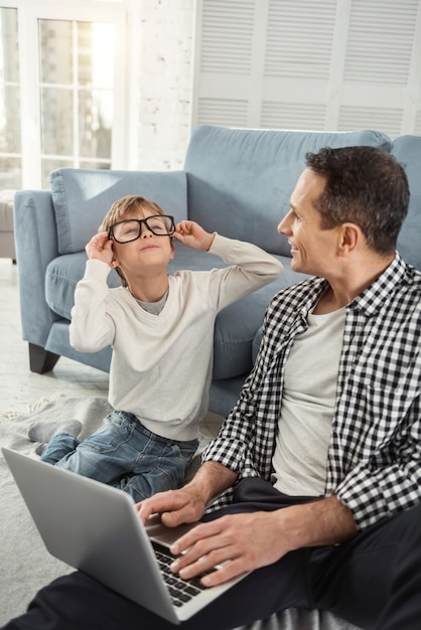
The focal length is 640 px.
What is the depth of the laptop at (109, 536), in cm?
87.4
